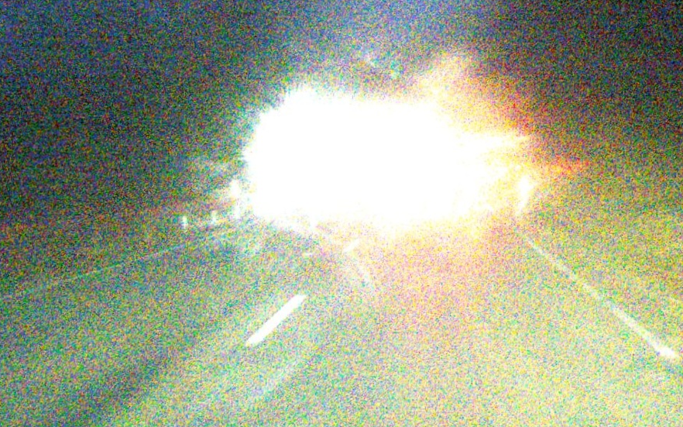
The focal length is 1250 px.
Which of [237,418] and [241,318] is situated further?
[241,318]

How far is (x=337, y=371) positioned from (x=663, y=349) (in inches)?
115

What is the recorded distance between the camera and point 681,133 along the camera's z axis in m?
33.8

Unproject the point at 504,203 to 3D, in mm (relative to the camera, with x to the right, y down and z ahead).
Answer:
(4503, -266, 34396)

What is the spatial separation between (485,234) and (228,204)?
28.7 ft

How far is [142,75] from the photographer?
4563cm

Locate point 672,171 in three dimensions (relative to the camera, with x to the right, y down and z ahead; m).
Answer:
(9.19, -1.09, 34.04)

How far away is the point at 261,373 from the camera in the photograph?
9.38 m

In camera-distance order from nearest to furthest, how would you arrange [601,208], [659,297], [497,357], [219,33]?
[497,357], [659,297], [601,208], [219,33]

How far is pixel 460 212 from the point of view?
34535mm

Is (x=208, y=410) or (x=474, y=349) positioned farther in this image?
(x=474, y=349)

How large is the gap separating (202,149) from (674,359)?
37.3m

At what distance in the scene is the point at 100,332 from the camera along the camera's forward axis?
1244 cm

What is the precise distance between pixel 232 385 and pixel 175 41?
37.9 metres

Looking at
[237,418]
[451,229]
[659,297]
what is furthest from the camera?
[451,229]

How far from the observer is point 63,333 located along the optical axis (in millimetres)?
12140

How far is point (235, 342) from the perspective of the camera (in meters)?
11.5

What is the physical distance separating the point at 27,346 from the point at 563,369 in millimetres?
4790

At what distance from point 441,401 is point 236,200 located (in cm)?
3127

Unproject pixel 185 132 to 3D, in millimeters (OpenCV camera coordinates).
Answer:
(-5682, -2816, 46586)

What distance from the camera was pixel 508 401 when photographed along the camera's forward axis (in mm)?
8327

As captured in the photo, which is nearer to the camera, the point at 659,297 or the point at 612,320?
the point at 612,320

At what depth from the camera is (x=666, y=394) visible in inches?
335
